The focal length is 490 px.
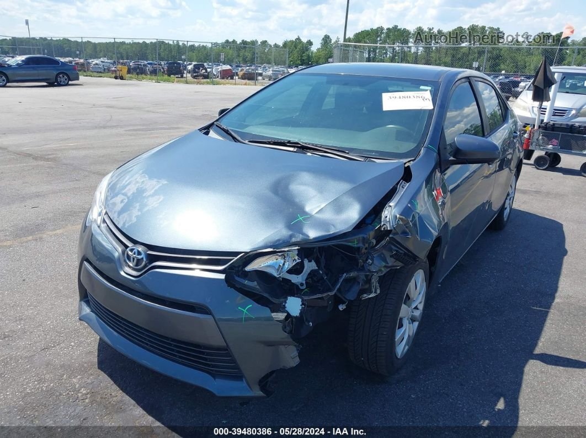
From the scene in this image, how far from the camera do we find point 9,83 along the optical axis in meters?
25.3

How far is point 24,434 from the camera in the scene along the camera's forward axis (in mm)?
2309

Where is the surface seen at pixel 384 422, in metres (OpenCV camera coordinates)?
(0.47, 1.04, 2.50)

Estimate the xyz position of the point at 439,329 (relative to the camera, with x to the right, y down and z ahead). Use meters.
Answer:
(1.02, 0.77, 3.41)

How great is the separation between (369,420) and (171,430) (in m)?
0.99

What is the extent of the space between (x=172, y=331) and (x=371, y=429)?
1.11 metres

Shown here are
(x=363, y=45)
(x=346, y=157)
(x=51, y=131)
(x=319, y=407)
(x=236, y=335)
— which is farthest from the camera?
(x=363, y=45)

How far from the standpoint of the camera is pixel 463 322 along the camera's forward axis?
11.6ft

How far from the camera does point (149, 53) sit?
3528cm

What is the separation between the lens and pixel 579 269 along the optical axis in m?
4.61

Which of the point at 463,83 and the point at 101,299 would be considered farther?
the point at 463,83

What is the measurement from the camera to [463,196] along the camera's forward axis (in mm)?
3488

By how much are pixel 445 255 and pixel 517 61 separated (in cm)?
2287

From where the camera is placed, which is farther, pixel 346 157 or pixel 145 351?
pixel 346 157

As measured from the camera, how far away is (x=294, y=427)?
2.44 m

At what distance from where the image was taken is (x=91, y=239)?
2602 mm

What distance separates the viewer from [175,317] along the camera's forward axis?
2.19 meters

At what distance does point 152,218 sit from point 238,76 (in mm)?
37545

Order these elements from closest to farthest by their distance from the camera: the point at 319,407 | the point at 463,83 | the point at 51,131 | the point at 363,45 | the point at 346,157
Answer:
the point at 319,407 < the point at 346,157 < the point at 463,83 < the point at 51,131 < the point at 363,45

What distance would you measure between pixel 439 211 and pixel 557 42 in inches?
1448

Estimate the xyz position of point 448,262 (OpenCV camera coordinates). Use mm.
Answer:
(1098, 307, 3451)

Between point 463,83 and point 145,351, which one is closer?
point 145,351

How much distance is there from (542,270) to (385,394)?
103 inches
